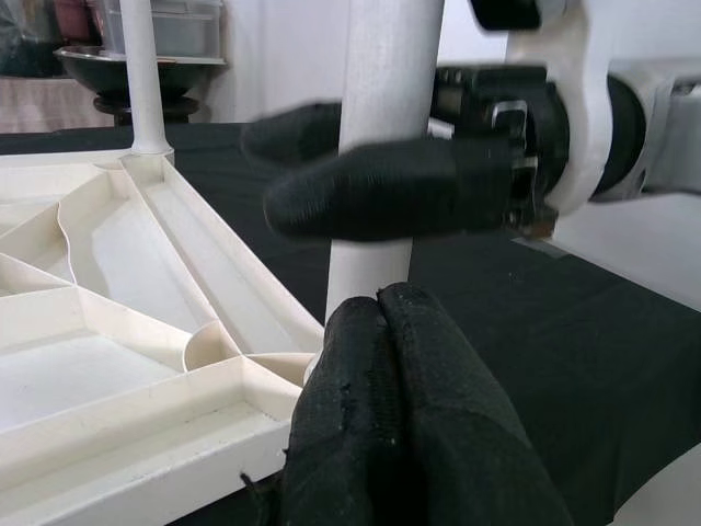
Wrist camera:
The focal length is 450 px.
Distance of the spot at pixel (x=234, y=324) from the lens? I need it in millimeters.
About 286 mm.
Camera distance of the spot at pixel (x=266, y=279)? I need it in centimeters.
About 31.6 cm.
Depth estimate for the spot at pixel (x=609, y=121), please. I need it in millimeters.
About 147 mm.
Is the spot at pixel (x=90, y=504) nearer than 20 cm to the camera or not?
Yes.
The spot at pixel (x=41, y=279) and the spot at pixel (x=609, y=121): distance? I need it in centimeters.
About 32.4 cm.
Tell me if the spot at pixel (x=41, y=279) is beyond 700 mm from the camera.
No.
